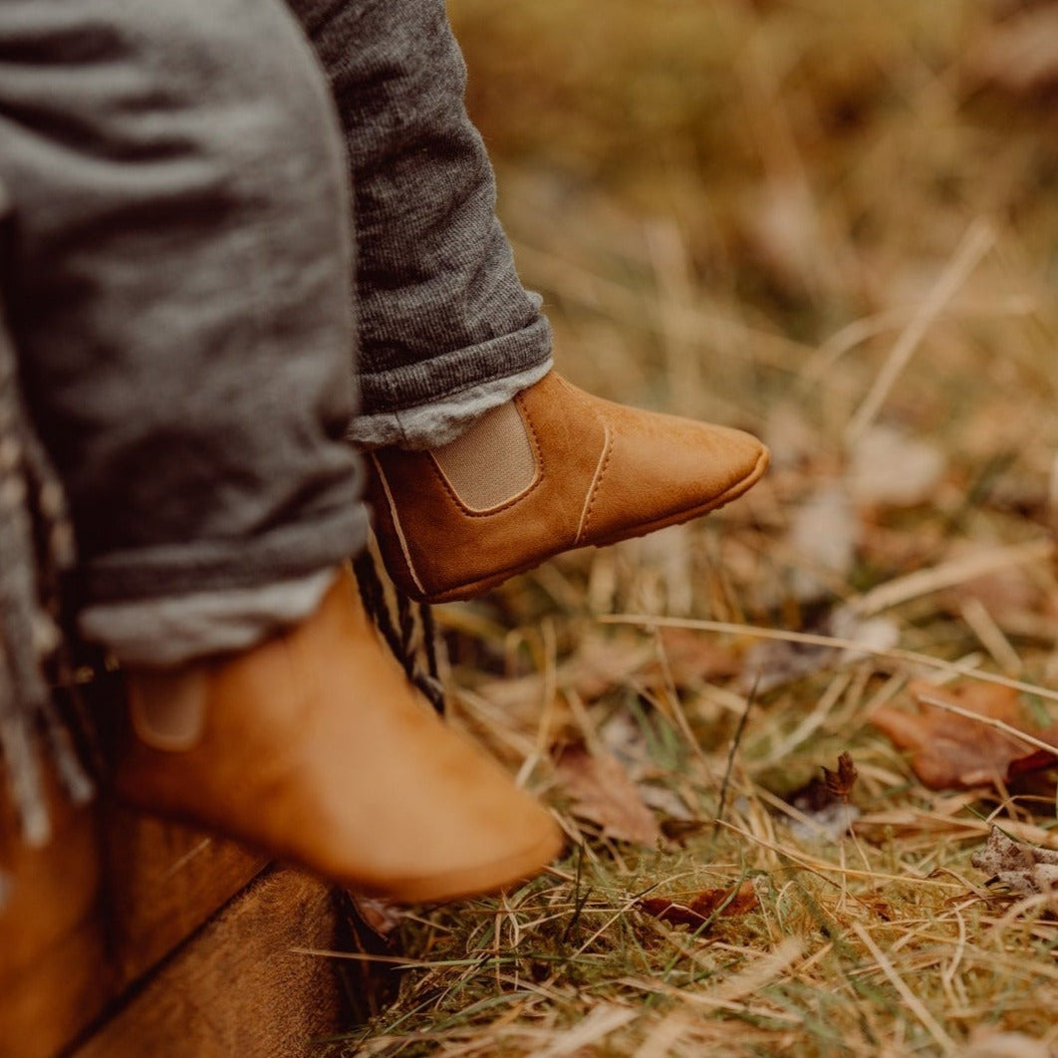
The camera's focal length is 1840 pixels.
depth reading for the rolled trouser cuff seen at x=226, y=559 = 468 millimeters.
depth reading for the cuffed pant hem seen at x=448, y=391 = 562 millimeters.
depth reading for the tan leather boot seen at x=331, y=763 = 494 millimeters.
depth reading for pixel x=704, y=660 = 805 millimeters.
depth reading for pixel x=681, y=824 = 681 millimeters.
